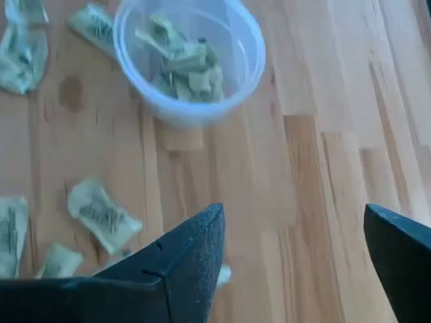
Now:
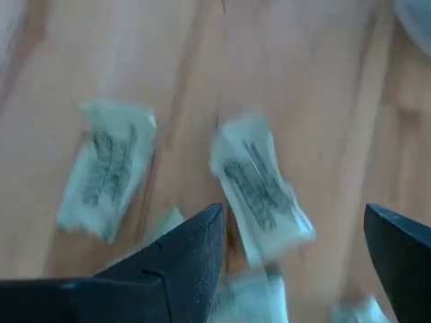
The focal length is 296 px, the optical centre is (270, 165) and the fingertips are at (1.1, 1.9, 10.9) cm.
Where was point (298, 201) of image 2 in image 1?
[128, 214]
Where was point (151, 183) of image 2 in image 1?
[33, 235]
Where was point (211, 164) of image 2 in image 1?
[71, 212]
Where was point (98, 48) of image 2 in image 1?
out of view
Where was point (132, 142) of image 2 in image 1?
[11, 217]
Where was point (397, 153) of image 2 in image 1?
[173, 175]
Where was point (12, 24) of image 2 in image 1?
out of view
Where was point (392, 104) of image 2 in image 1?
[163, 150]
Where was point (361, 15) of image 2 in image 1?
[133, 111]
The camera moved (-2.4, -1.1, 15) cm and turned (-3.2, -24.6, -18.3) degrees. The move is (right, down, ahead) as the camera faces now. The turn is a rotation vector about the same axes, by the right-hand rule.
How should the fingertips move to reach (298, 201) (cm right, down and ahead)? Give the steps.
In image 1: (128, 214)
Lens distortion: small
Without the rotation = (128, 214) rotated by (3.2, 24.6, 18.3) degrees = (259, 170)
Shift in x = 259 - 298 = -39 px
Pixels from centre = 259 - 270 = -11 px
Depth = (focal length · move right - pixels from centre · move ahead) / shift = (296 · (-2.4) - (-11) · 15) / (-39) = (-710.4 - (-165)) / (-39) = -545.4 / (-39) = 14.0 cm
Right of the camera = (x - centre x) · depth / focal length = (298 - 270) · 14.0 / 296 = 1.3 cm
Down from the camera = (y - centre y) · depth / focal length = (201 - 165) · 14.0 / 296 = 1.7 cm
Offset = (right, down, depth) - fingertips = (1.3, 1.7, 14.0) - (1.1, 1.9, 10.9) = (0.2, -0.2, 3.1) cm
Would the fingertips close on that exact spot? no
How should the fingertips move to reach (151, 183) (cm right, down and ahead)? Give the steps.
In image 1: (33, 235)
Lens distortion: small
Without the rotation = (33, 235) rotated by (3.2, 24.6, 18.3) degrees = (190, 162)
Shift in x = 190 - 151 = 39 px
Pixels from centre = 190 - 270 = -80 px
Depth = (focal length · move right - pixels from centre · move ahead) / shift = (296 · (-2.4) - (-80) · 15) / 39 = (-710.4 - (-1200)) / 39 = 489.6 / 39 = 12.6 cm
Right of the camera = (x - centre x) · depth / focal length = (151 - 270) · 12.6 / 296 = -5.1 cm
Down from the camera = (y - centre y) · depth / focal length = (183 - 165) · 12.6 / 296 = 0.8 cm
Offset = (right, down, depth) - fingertips = (-5.1, 0.8, 12.6) - (1.1, 1.9, 10.9) = (-6.2, -1.1, 1.7) cm
Would the fingertips close on that exact spot? no
